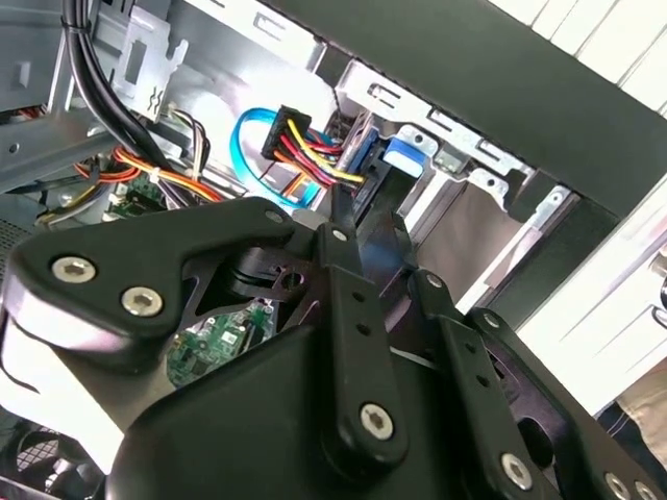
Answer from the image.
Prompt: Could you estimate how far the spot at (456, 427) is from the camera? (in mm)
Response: 77 mm.

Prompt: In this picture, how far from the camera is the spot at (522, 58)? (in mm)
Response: 137 mm.

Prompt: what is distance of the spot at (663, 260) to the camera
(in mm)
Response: 345 mm.

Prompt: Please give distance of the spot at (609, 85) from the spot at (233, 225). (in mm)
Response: 134 mm.

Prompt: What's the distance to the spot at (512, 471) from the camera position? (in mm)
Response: 66 mm.

